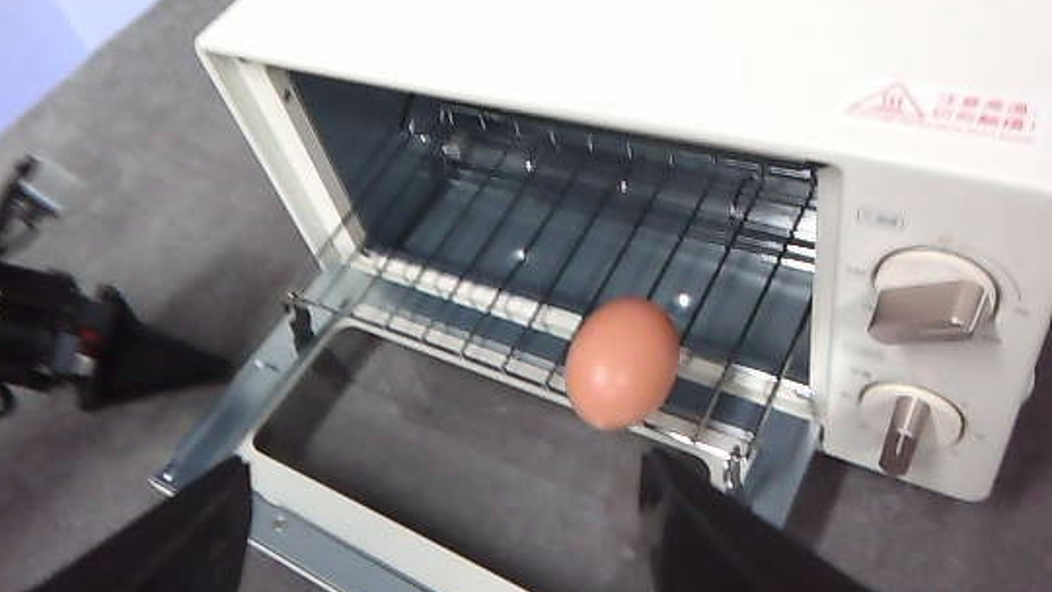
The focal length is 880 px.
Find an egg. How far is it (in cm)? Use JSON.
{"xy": [626, 349], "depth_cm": 37.3}
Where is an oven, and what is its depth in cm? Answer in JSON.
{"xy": [521, 106], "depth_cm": 32.6}
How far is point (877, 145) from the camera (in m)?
0.261
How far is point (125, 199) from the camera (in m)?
0.699
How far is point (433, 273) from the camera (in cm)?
47.8
